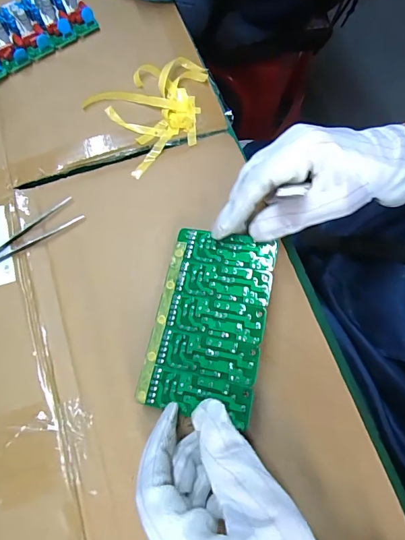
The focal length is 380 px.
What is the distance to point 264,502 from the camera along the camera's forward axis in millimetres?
194

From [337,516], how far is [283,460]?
4.6cm

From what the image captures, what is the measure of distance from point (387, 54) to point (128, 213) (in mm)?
1547

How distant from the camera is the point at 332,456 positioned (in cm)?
27.8

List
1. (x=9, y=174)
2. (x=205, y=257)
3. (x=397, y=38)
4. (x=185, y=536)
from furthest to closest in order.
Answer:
1. (x=397, y=38)
2. (x=9, y=174)
3. (x=205, y=257)
4. (x=185, y=536)

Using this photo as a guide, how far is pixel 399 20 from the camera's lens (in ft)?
4.466

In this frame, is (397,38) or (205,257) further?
(397,38)

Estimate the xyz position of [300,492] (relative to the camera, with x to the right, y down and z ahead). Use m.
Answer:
(0.065, 0.146, 0.270)

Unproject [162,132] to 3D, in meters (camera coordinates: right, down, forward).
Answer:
(-0.037, -0.128, 0.345)

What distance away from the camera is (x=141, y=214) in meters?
0.324

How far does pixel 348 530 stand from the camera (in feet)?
0.868

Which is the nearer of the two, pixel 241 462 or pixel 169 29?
pixel 241 462

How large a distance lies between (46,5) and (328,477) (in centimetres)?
46.9

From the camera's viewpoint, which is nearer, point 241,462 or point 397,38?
point 241,462

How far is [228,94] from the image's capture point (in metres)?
0.796

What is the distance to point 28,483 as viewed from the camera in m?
0.271

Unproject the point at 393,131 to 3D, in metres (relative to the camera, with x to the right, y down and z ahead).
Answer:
(0.146, -0.106, 0.285)

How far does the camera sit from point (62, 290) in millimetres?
307

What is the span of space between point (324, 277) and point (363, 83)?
1345mm

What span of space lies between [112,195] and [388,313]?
0.957 feet

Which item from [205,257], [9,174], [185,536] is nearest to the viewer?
[185,536]

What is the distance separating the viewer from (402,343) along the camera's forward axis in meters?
0.367

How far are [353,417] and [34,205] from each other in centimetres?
30.2
